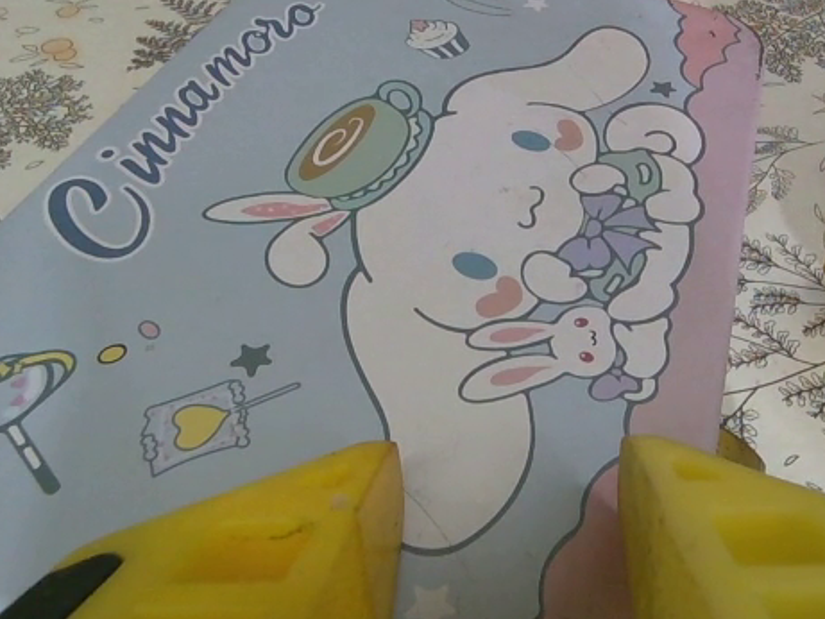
the tin located at (365, 201) fingertip range	2.5 inches
